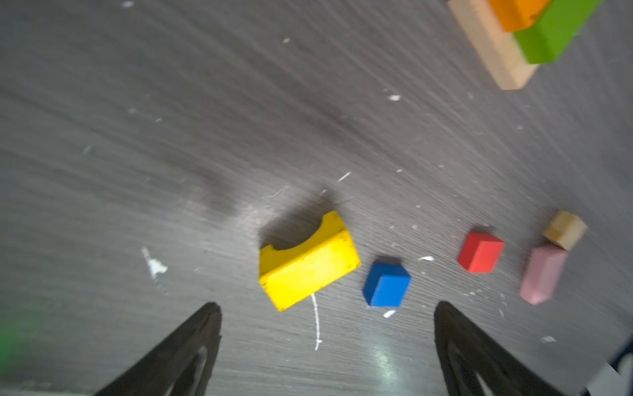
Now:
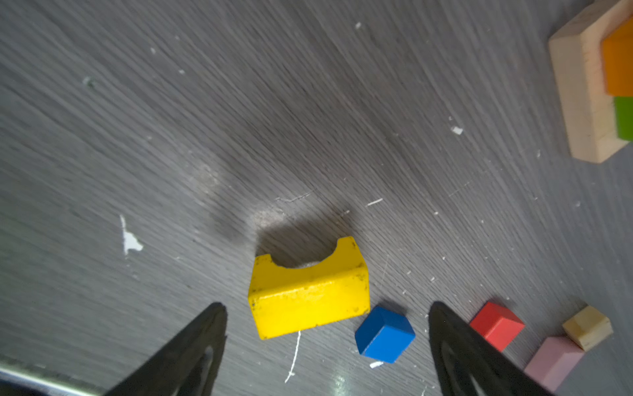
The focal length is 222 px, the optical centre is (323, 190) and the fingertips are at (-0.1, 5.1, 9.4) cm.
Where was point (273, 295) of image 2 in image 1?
[278, 272]
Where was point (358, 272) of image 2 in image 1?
[341, 234]
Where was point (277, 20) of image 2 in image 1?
[222, 57]
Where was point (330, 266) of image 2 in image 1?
[318, 237]
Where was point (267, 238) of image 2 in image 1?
[265, 232]
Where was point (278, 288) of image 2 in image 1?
[280, 266]
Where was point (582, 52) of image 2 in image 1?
[471, 6]
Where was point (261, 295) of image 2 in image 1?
[269, 275]
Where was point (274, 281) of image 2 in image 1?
[276, 262]
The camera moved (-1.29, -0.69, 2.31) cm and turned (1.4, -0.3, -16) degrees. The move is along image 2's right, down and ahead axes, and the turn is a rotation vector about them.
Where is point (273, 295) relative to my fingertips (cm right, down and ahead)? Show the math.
Same point in image 1: (278, 272)
Lens distortion: small
Corrected for the turn = (278, 272) rotated by (-1.4, 0.3, 16) degrees = (257, 262)
Disparity in y = 262 − 295 = -33 px
Pixels from centre = 262 − 190 = 72 px
Depth = (focal length × move down − pixels from centre × move ahead) ÷ disparity = (222 × (-0.69) − 72 × 2.31) ÷ (-33) = (-153.18 − 166.32) ÷ (-33) = -319.5 ÷ (-33) = 9.7 cm
Right of the camera ≈ -2.2 cm
Down from the camera ≈ 4.3 cm
From the fingertips = (right, down, depth) − fingertips = (-2.2, 4.3, 9.7) − (-0.1, 5.1, 9.4) = (-2.1, -0.8, 0.3) cm
Would closing now pinch that exact spot? maybe
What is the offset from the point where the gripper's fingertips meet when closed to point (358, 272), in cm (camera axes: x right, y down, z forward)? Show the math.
Same point in image 1: (341, 234)
Lens distortion: small
Corrected for the turn = (341, 234) rotated by (-1.4, 0.3, 16) degrees = (329, 243)
Disparity in x = 329 − 358 = -29 px
Pixels from centre = 329 − 323 = 6 px
Depth = (focal length × move right − pixels from centre × move ahead) ÷ disparity = (222 × (-1.29) − 6 × 2.31) ÷ (-29) = (-286.38 − 13.86) ÷ (-29) = -300.24 ÷ (-29) = 10.4 cm
Right of the camera ≈ 1.7 cm
Down from the camera ≈ 3.6 cm
From the fingertips = (right, down, depth) − fingertips = (1.7, 3.6, 10.4) − (-0.1, 5.1, 9.4) = (1.8, -1.5, 1.0) cm
Would closing now pinch that exact spot? maybe
